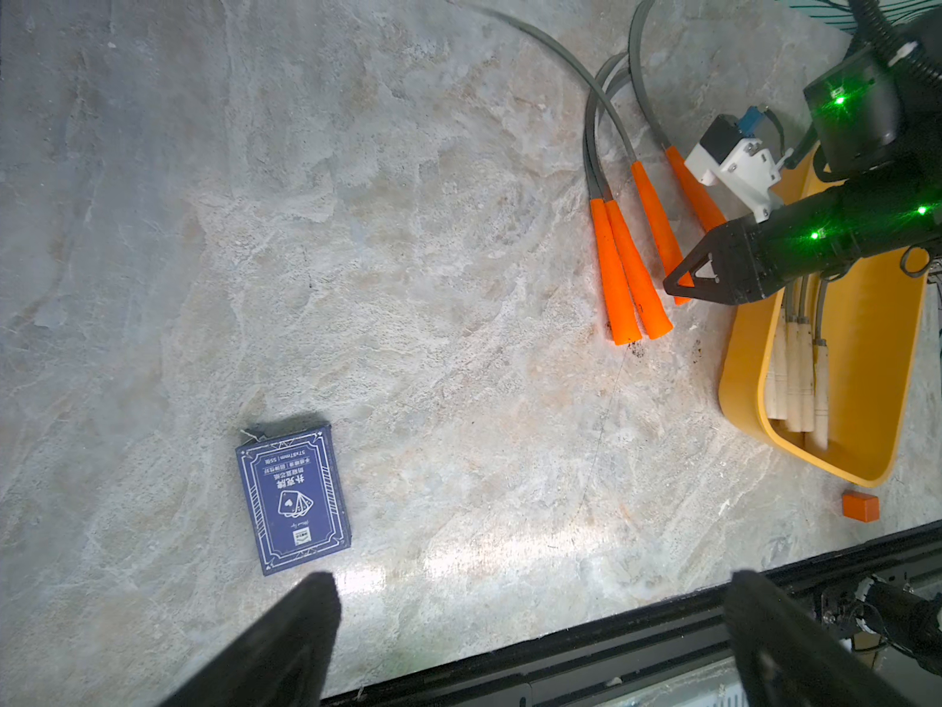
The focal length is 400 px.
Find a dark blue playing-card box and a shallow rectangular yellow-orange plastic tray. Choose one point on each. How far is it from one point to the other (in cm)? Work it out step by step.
Dark blue playing-card box: pixel (288, 469), depth ≈ 29.4 cm
Shallow rectangular yellow-orange plastic tray: pixel (873, 303), depth ≈ 55.5 cm
Gap across the image ≈ 67.8 cm
Depth gap = 55.5 - 29.4 = 26.1 cm
Straight-line distance = √(gap across the image² + depth gap²) = √(67.8² + 26.1²) = 72.7 cm
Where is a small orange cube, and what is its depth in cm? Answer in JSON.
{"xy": [862, 504], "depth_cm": 53.9}
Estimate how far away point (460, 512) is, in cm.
36.1
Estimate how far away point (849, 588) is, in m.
0.54
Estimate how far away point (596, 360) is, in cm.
41.7
